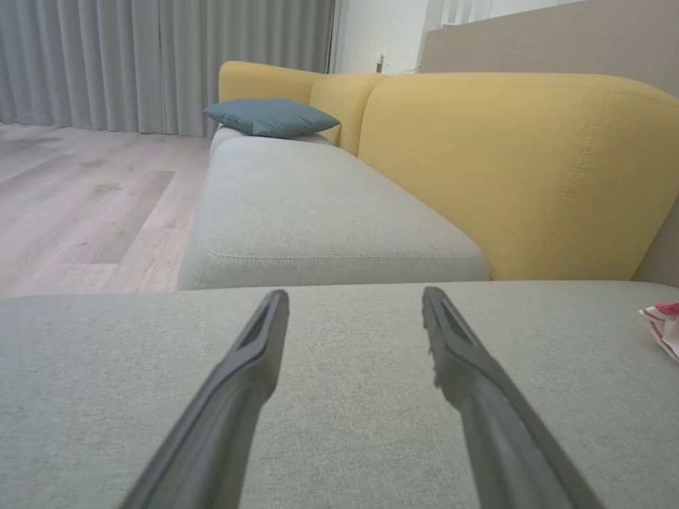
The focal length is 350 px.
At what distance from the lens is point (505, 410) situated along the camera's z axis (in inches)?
2.44

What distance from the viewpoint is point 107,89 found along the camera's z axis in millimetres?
3018

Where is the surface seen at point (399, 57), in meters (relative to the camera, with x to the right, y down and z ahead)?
(0.329, -1.082, 1.917)

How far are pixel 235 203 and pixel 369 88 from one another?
44.64 inches

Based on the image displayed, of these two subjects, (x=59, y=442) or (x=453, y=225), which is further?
(x=453, y=225)

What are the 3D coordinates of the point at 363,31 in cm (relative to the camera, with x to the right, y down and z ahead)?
(17.2, -156.4, 245.5)

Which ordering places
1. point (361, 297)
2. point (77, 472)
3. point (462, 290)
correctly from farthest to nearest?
point (462, 290), point (361, 297), point (77, 472)

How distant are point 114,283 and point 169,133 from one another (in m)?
2.785

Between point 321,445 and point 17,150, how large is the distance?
2.909 meters

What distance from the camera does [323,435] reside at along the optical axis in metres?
0.212

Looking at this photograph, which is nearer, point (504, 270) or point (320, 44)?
point (504, 270)

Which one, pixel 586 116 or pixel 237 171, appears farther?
pixel 237 171

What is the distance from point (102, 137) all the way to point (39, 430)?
334.4 centimetres

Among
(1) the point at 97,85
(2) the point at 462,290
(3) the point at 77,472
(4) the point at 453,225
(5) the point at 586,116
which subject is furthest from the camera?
(1) the point at 97,85

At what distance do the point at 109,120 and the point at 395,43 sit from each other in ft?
8.602

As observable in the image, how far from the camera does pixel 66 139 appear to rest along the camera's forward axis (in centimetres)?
262.0

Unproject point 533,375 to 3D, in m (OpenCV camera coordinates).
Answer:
(0.164, 0.102, 0.279)

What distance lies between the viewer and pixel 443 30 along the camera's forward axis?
4.963ft

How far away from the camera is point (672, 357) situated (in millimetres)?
322

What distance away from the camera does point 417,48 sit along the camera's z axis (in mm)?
1713

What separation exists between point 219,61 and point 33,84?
1.528 meters

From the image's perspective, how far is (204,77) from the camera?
3204mm

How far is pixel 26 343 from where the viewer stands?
0.269m
